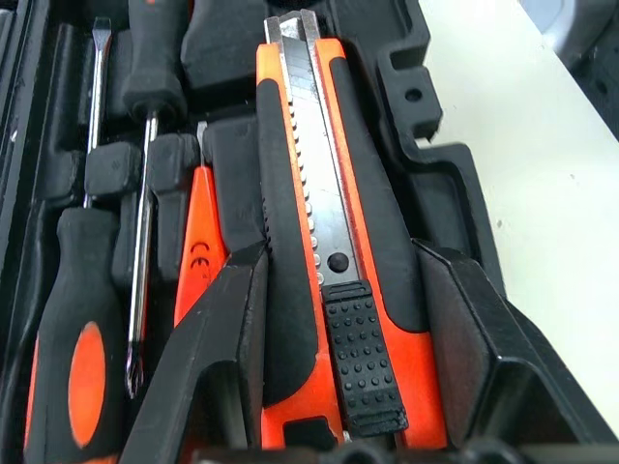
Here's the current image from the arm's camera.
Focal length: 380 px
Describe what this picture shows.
A gripper's dark fingers reach around a utility knife lying in a moulded tool case beside screwdrivers and a slim tool.
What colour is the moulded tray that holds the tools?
The tray is black.
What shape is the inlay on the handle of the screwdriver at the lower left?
An elongated oval
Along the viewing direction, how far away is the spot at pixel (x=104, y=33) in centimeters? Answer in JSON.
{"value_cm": 16.1}
